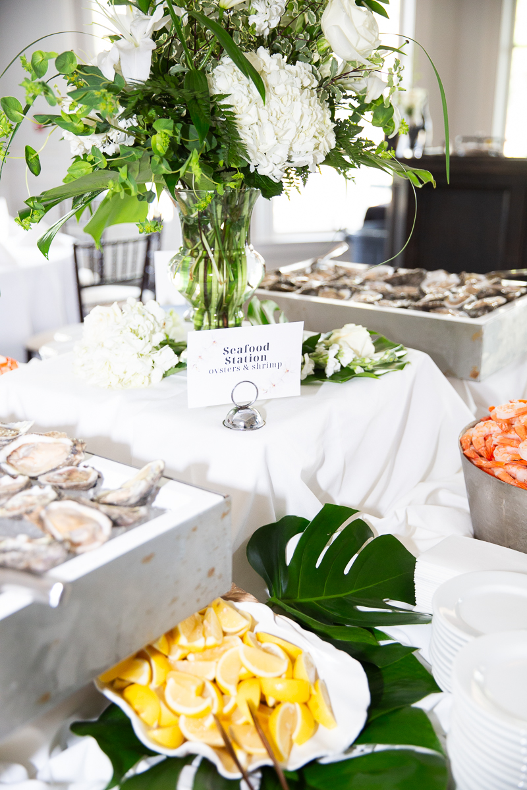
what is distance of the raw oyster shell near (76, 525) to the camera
1172 mm
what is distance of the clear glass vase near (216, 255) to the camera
1640 mm
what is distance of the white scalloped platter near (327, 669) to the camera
1267 mm
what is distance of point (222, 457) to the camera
1529 mm
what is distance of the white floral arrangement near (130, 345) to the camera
1654 mm
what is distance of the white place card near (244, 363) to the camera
1579 mm
